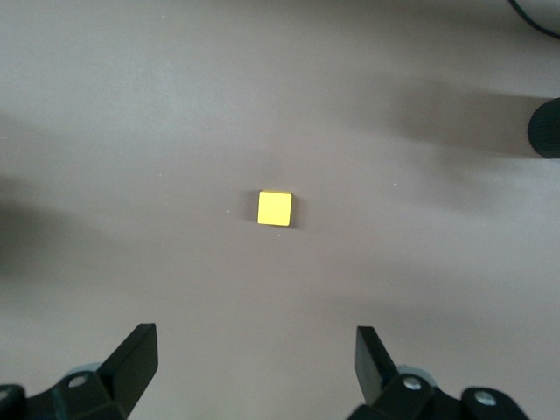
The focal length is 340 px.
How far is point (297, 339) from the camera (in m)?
0.601
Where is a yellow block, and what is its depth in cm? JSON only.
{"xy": [275, 203], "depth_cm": 53.0}
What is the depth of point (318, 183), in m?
0.565
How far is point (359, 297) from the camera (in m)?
0.587
